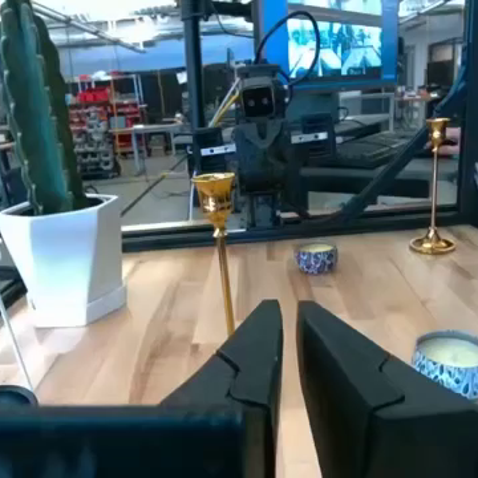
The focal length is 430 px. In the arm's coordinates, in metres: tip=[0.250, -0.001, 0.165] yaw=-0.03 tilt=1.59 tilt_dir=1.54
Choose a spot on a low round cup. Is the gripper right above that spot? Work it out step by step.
Low round cup: pixel (474, 380)
Spot straight below the gripper: below the picture
Offset right in the picture: about 0.136 m
Offset up in the picture: about 0.156 m
Picture right, in the arm's axes = (cos(yaw), sin(yaw)) = (cos(-0.03), sin(-0.03)) = (1.000, -0.030)
Picture up, in the arm's axes = (-sin(yaw), cos(yaw)) = (0.030, 1.000)
Move = offset right * picture right + offset up * picture up = 0.136 * (1.000, -0.030) + 0.156 * (0.030, 1.000) = (0.141, 0.152) m
New position = tip + move = (0.250, -0.001) + (0.141, 0.152) = (0.391, 0.151) m
Length of the move = sqrt(0.141^2 + 0.152^2) = 0.207 m
Lined up (within 0.02 m)? 0.207 >= 0.02, so no
